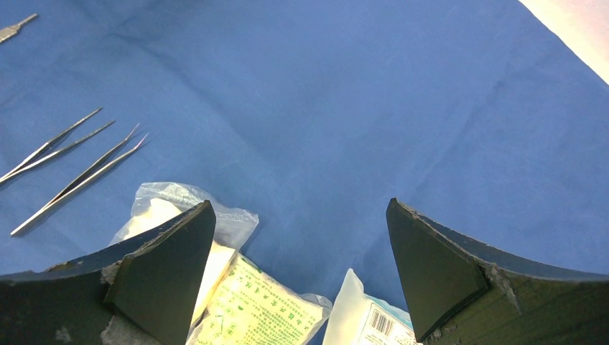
The distance separating the pointed tweezers seen at (x=90, y=175) from the fingertips is 198 millimetres.
From the end effector fingertips to the cloth seen at (x=320, y=107) it is 183 millimetres.
